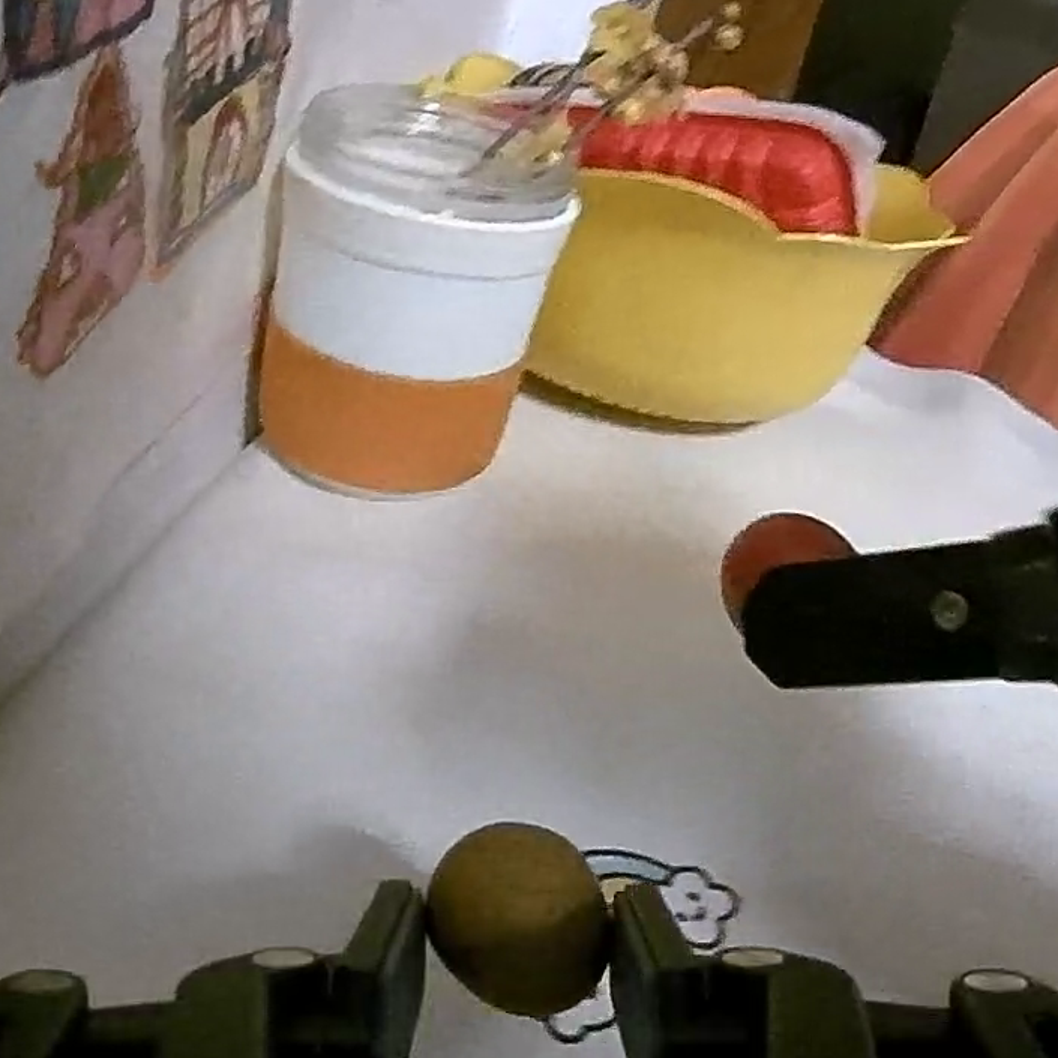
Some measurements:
If a depth cutoff kept only the closer of the orange-and-white jar and the small brown round fruit located at (518, 904), would the orange-and-white jar be cut out? Answer: Yes
If you crop this photo from the bottom edge upward, is the small brown round fruit located at (518, 904) the last of the two to be cut away, compared with the orange-and-white jar? Answer: No
If this photo were rotated 180 degrees, which would then sit nearer the top edge, the orange-and-white jar or the small brown round fruit located at (518, 904)? Answer: The small brown round fruit
Applying a synthetic depth-of-field filter focused right near the lens, which would lose less detail, the small brown round fruit located at (518, 904) or the orange-and-white jar? Answer: The small brown round fruit
